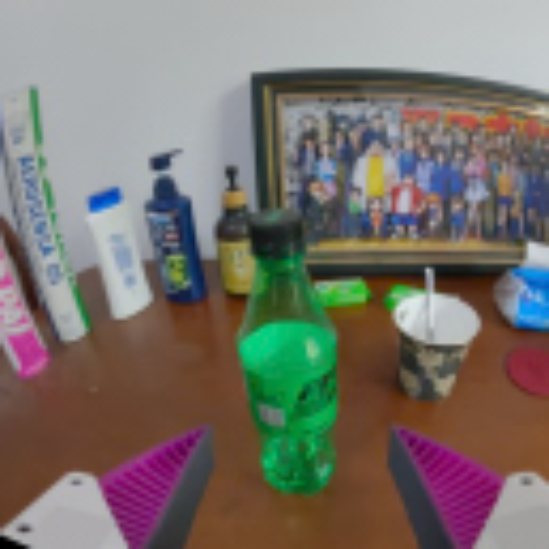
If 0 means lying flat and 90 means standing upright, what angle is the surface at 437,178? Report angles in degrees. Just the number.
78
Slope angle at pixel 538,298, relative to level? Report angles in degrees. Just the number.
70
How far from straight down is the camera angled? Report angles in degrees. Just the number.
63
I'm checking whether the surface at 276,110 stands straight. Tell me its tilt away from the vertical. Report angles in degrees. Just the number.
4
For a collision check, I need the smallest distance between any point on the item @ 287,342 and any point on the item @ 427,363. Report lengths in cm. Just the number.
12.5
